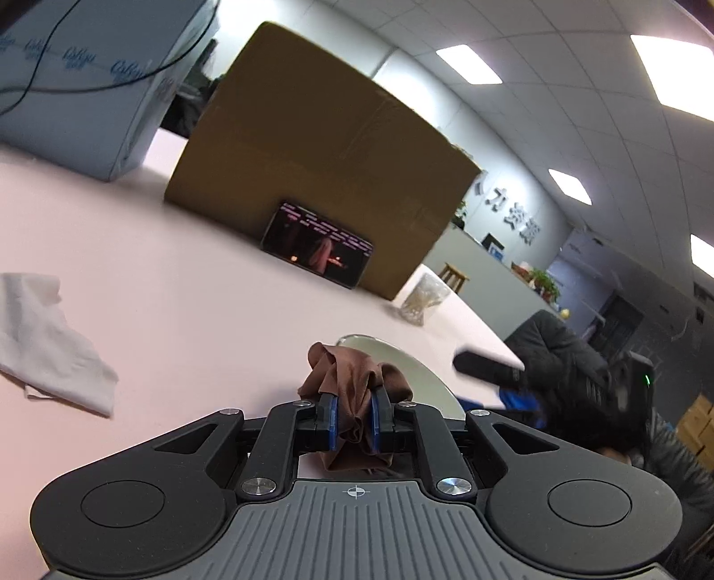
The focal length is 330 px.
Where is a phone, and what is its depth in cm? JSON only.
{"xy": [298, 236], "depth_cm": 45.2}
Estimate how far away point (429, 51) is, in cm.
288.9
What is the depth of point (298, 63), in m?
0.338
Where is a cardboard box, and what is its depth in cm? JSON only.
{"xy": [296, 126], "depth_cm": 38.6}
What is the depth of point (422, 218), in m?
0.508
